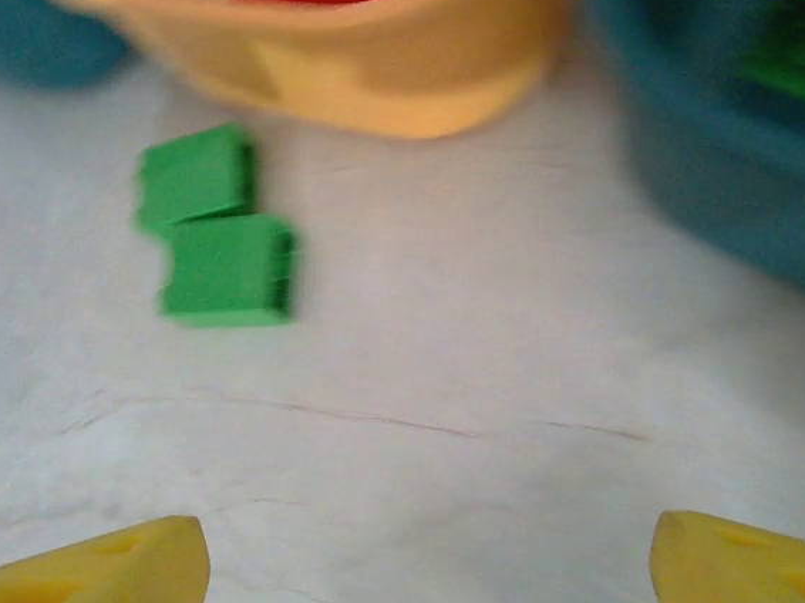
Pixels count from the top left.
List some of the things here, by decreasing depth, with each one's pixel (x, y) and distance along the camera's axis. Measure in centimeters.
green block: [211, 172]; 18.2 cm
green block: [236, 270]; 16.9 cm

